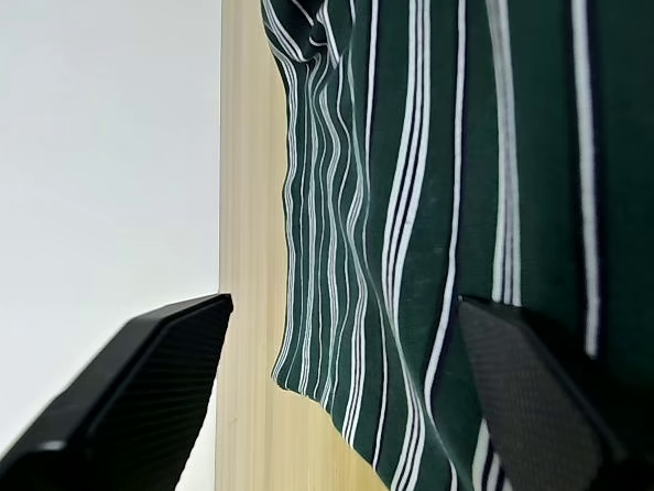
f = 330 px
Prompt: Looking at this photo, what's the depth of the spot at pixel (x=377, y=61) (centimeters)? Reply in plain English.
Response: The depth of the spot at pixel (x=377, y=61) is 14.4 centimeters.

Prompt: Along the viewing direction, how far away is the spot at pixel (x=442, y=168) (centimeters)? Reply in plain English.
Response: The spot at pixel (x=442, y=168) sits 10.9 centimeters from the camera.

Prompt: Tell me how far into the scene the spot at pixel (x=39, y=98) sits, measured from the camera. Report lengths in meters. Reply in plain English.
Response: Looking through the camera, the spot at pixel (x=39, y=98) is about 0.622 meters away.

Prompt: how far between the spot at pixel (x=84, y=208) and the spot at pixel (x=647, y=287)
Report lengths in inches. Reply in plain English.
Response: Straight-line distance, the spot at pixel (x=84, y=208) to the spot at pixel (x=647, y=287): 30.8 inches.

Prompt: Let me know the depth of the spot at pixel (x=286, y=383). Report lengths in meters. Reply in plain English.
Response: The z-distance from the camera to the spot at pixel (x=286, y=383) is 0.254 meters.

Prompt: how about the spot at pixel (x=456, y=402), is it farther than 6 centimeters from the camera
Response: yes

